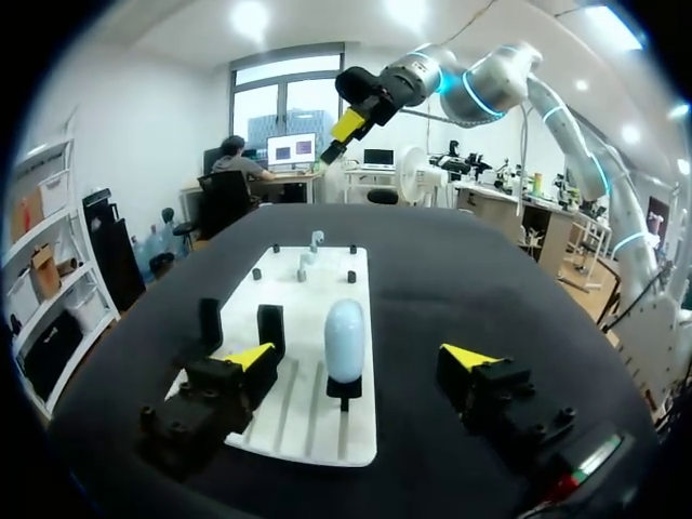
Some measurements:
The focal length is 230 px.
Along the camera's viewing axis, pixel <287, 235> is 426 mm out.
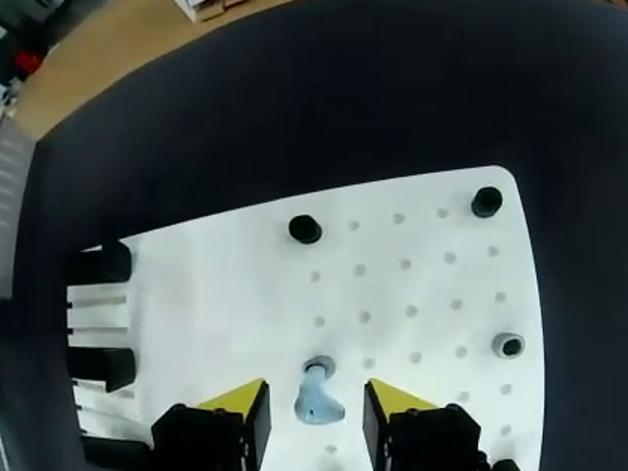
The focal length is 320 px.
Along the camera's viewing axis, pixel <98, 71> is 1691 mm out.
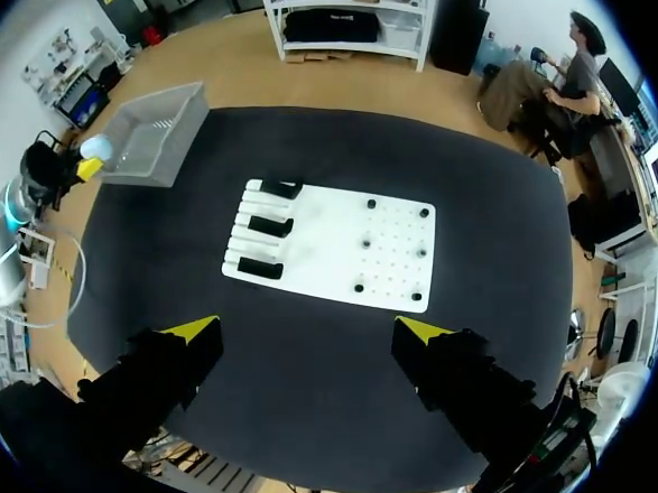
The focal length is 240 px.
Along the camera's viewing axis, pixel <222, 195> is 365 mm out.
